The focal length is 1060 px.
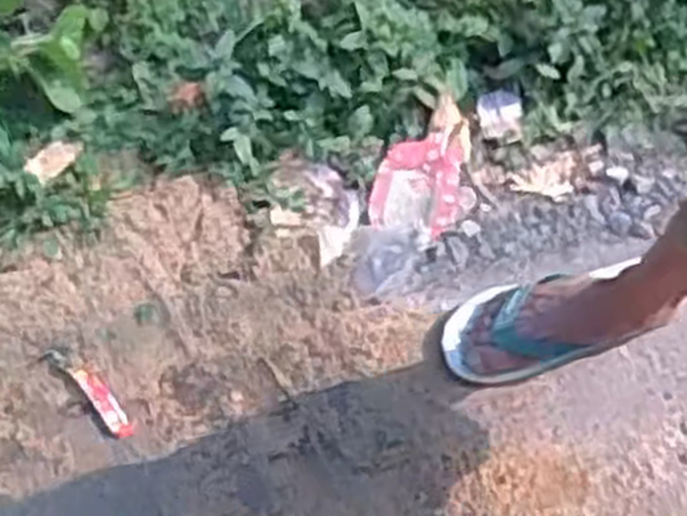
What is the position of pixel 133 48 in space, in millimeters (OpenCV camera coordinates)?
(-269, -268, 1339)

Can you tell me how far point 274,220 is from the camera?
132.5 cm

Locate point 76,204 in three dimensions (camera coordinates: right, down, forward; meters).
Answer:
(-0.331, -0.067, 1.292)

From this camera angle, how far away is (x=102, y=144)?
1.33 m

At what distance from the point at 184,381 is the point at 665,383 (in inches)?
21.12

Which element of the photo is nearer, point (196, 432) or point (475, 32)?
point (196, 432)

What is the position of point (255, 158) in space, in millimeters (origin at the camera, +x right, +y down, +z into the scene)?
(-111, -125, 1329)

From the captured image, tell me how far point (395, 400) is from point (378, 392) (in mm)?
21

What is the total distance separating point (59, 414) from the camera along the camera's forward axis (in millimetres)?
1177

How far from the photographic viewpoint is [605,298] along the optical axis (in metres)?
1.15

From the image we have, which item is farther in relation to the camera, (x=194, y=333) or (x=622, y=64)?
(x=622, y=64)

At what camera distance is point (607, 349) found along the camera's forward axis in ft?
3.94

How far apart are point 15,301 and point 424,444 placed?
0.52 meters

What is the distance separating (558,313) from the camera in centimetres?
115.9

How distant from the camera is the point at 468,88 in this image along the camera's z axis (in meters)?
1.38

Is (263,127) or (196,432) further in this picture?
(263,127)

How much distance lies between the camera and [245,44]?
1364 mm

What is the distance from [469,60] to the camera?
1.38 metres

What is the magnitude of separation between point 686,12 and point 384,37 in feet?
1.33

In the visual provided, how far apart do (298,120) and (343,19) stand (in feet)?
0.51

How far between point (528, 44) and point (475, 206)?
0.741 feet
